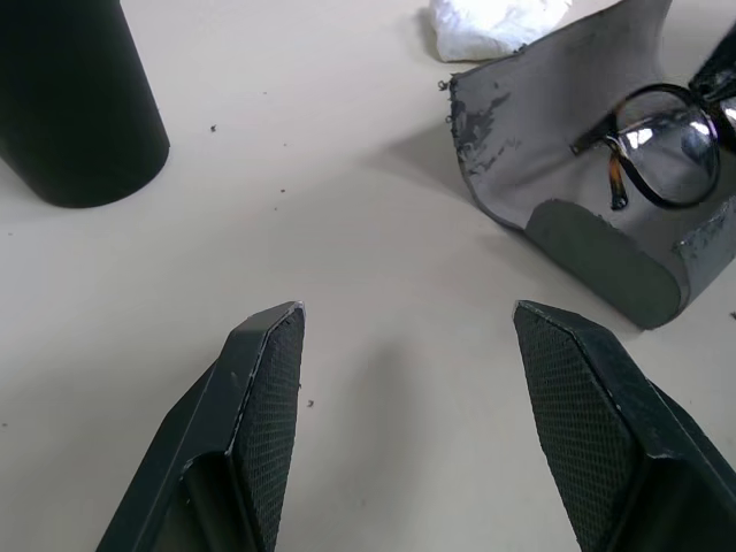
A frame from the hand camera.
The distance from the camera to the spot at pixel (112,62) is 16.4 centimetres.
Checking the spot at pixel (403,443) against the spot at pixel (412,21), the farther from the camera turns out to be the spot at pixel (412,21).
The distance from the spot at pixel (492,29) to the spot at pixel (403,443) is 22.9 centimetres.
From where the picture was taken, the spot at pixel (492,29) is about 24.9 centimetres away.
